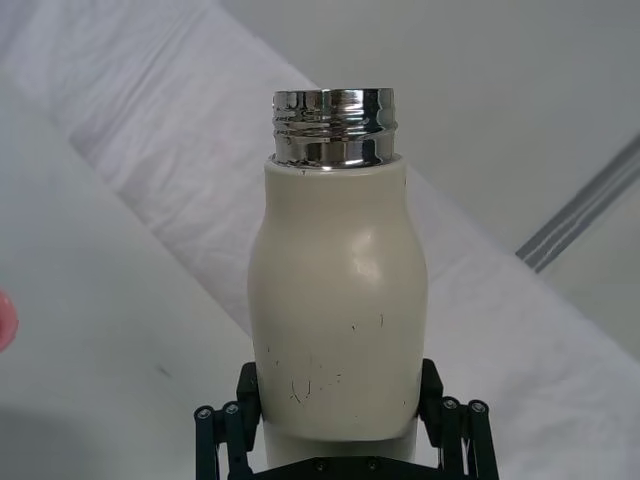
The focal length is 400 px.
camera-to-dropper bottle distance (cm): not in the image
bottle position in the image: [338, 300]
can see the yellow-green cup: N
